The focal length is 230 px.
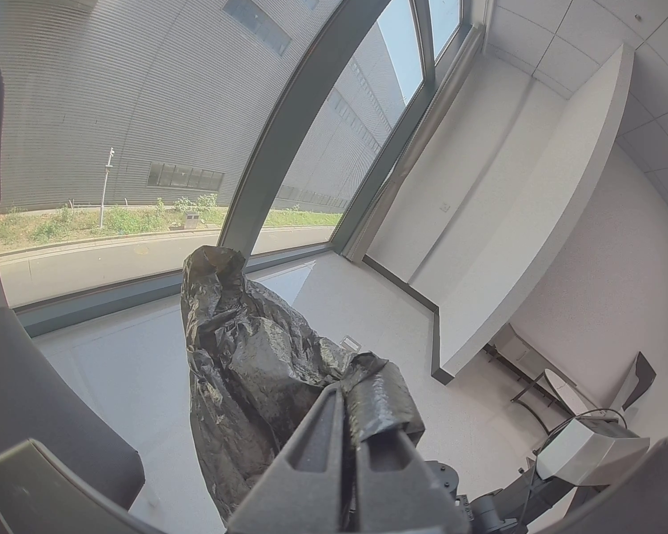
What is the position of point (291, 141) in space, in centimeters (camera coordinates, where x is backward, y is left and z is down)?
(-88.2, 18.2, -52.6)

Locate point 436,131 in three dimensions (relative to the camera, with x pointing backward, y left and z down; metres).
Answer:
(-2.132, -1.103, -1.470)

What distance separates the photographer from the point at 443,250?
2358 mm

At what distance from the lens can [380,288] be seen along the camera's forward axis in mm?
2290

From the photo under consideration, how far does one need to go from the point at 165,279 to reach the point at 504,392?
105.58 inches

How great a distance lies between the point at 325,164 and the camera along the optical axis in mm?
1496

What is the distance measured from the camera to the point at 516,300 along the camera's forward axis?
1.12 metres

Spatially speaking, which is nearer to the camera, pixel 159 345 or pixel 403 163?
pixel 159 345

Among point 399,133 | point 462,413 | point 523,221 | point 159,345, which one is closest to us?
point 159,345

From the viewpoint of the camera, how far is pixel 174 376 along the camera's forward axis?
657mm

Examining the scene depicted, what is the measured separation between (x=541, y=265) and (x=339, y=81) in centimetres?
153.9

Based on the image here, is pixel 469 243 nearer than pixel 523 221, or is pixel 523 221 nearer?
pixel 523 221

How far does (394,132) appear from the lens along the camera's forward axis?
6.664 ft

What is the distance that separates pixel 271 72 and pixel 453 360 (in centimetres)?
185.0

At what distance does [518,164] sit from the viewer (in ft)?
6.04

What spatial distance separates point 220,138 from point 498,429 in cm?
232.5

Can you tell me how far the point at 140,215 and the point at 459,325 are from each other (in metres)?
1.98

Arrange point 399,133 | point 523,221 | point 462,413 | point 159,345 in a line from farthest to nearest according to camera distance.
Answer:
point 399,133
point 523,221
point 462,413
point 159,345

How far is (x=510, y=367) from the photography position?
2.07 m

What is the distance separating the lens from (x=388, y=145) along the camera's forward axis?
2.09 m

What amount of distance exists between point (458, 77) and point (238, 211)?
7.665 feet

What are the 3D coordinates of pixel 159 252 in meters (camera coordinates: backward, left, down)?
(-0.851, 0.753, -0.059)
